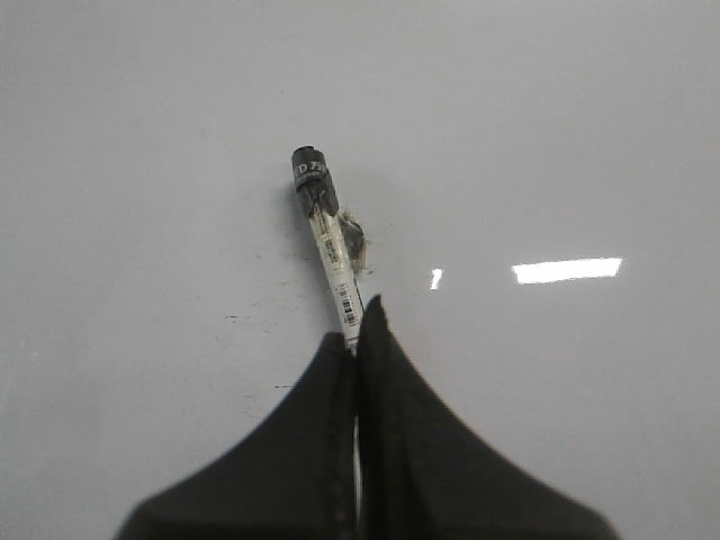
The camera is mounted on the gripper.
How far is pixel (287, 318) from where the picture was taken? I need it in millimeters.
330 millimeters.
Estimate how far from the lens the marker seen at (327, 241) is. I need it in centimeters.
30.6 centimeters.
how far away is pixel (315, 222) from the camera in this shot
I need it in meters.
0.308 meters.
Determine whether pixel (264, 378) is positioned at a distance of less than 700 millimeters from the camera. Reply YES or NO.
YES.
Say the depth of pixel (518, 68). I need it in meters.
0.345 meters.
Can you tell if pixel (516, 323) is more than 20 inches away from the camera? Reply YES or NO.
NO.
